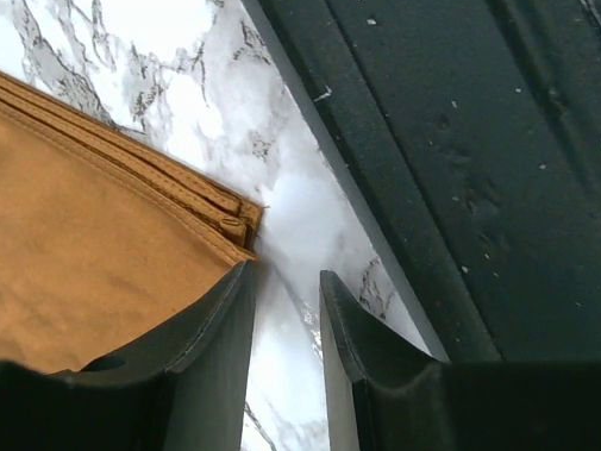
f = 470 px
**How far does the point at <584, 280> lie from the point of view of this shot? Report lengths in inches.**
5.1

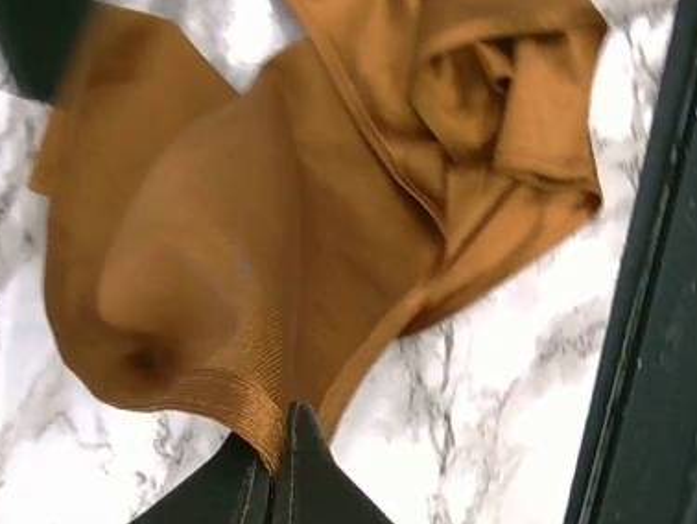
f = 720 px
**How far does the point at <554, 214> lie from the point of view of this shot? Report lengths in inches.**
14.8

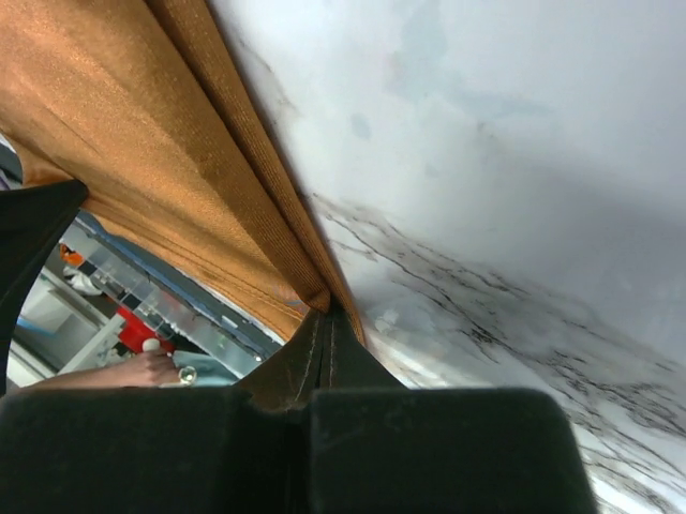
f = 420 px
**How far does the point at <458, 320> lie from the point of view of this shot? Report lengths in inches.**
4.1

